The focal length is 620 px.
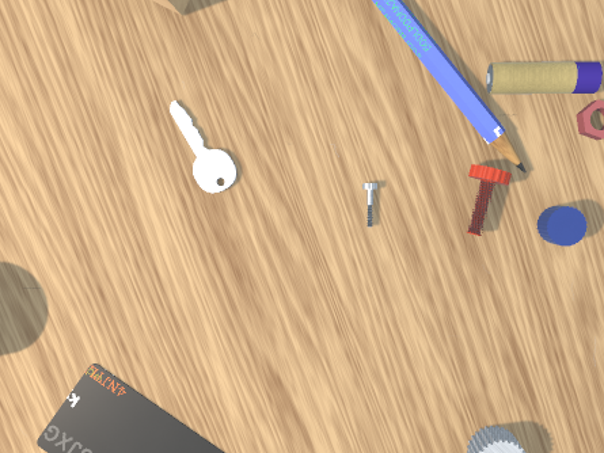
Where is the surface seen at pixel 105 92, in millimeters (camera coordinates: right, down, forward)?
(-95, -64, 309)

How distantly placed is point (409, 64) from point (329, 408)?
0.175 m

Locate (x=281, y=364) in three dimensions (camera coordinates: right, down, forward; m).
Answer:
(-0.010, 0.070, 0.311)

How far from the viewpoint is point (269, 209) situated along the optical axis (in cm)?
30.7

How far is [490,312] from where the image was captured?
0.993 feet

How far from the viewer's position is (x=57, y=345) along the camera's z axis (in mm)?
318

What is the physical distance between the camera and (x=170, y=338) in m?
0.314

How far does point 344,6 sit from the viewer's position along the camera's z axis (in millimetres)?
299

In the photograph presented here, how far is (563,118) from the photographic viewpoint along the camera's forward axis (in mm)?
295

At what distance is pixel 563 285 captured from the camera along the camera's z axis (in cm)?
29.9

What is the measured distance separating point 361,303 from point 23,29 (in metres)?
0.209

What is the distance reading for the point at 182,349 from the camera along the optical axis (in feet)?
1.031
